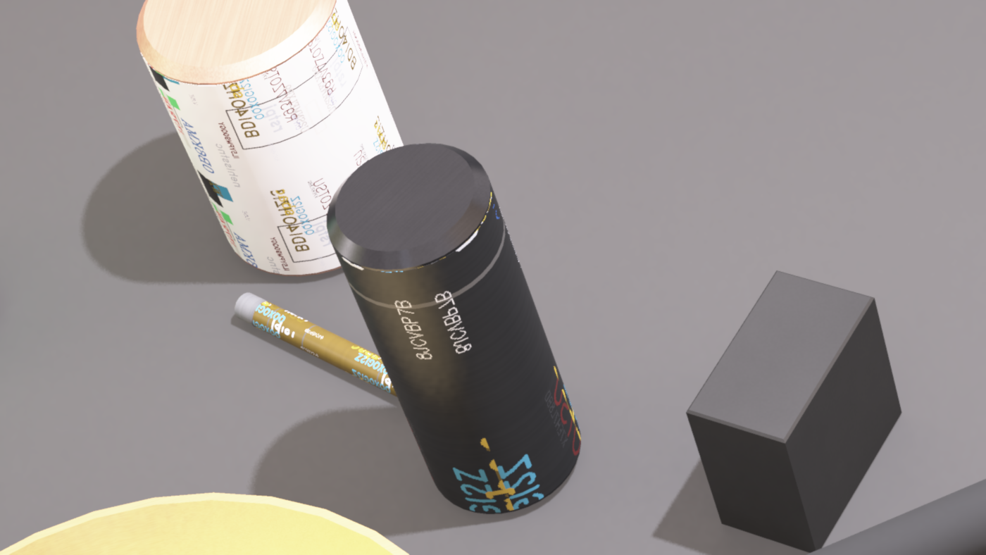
The depth at the pen at (313, 340) is 108.6 centimeters.
Between the pen at (313, 340) and the spot at (325, 44), the distance is 10.9 centimeters.
The box at (796, 411) appears at a camera distance of 94.4 centimeters.
The direct distance between the box at (796, 411) and the can at (269, 115) works out to 22.7 centimeters.
From the viewpoint of this photo, the spot at (762, 82) is 113.0 centimeters away.
The distance of the spot at (219, 120) from the spot at (414, 153) is about 12.5 centimeters.
The distance between the camera and the spot at (414, 153) comes out to 95.6 centimeters.
The spot at (239, 81) lies at a distance from the spot at (162, 179) of about 14.3 centimeters.
